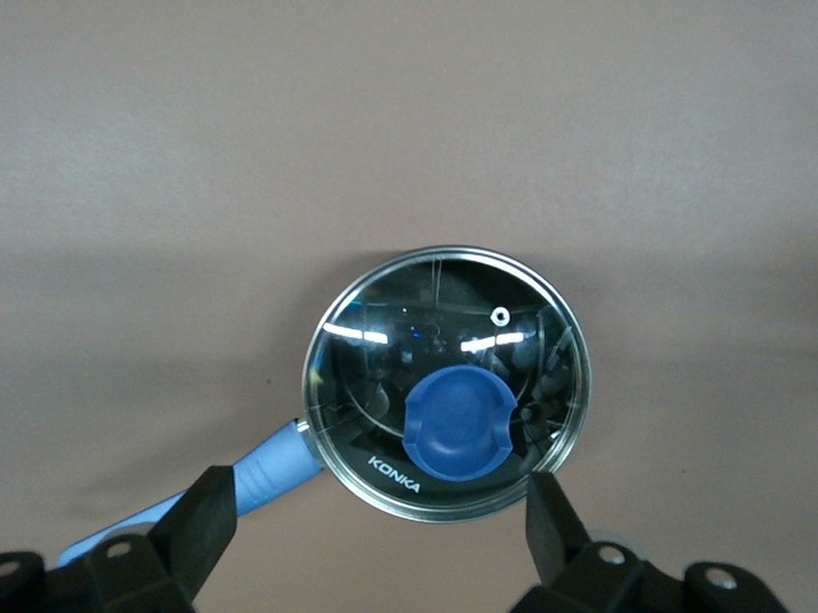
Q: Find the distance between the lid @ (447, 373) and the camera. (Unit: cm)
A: The camera is 24 cm from the lid @ (447, 373).
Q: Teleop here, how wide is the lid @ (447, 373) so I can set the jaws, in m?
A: Somewhere near 0.17 m.
